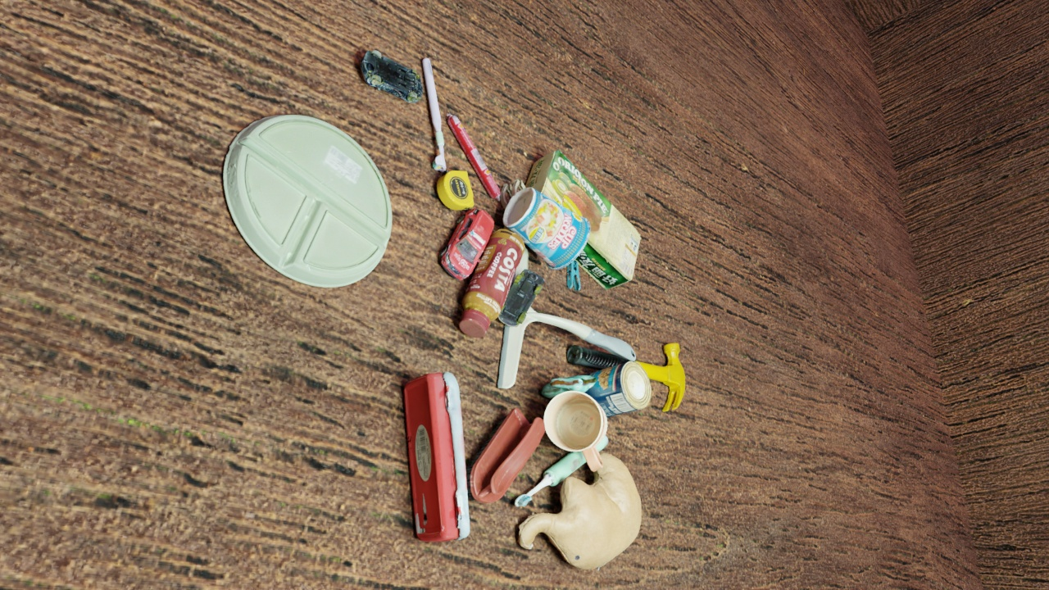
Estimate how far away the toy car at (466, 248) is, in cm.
109.0
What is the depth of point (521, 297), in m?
1.099
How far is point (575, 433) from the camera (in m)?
1.041
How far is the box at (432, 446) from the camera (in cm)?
92.1
